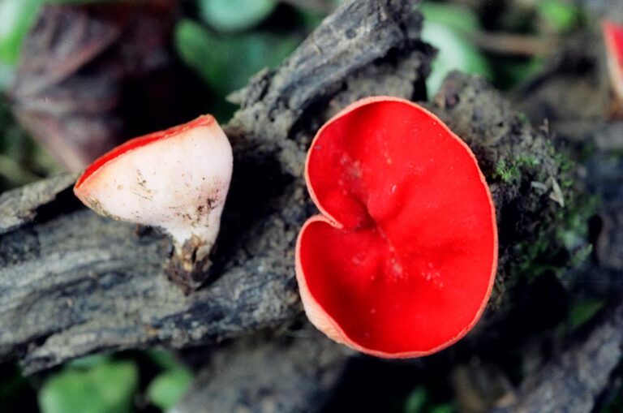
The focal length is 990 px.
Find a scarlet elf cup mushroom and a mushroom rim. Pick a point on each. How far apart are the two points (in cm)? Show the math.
Scarlet elf cup mushroom: pixel (395, 230), depth ≈ 16.0 cm
Mushroom rim: pixel (336, 225), depth ≈ 15.4 cm
Gap in the image plane ≈ 1.0 cm
Depth gap = 16.0 - 15.4 = 0.6 cm
Distance = √(gap in the image plane² + depth gap²) = √(1.0² + 0.6²) = 1.2 cm
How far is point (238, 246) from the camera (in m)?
0.17
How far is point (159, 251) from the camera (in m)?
0.17
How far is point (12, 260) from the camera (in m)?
0.17
